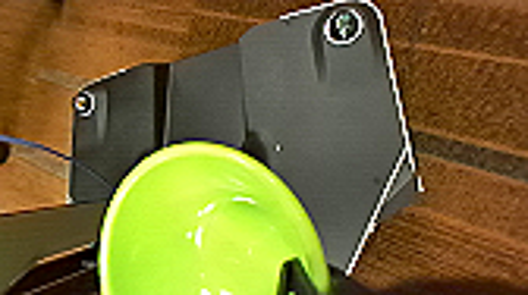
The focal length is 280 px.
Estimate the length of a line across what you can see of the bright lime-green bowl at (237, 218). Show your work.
Actual span ≈ 9.7 cm
Edges: (105, 218), (309, 218)
Span in pixels = 309 − 105 = 204 px
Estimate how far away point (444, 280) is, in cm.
62.5
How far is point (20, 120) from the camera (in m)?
1.179
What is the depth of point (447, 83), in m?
0.616
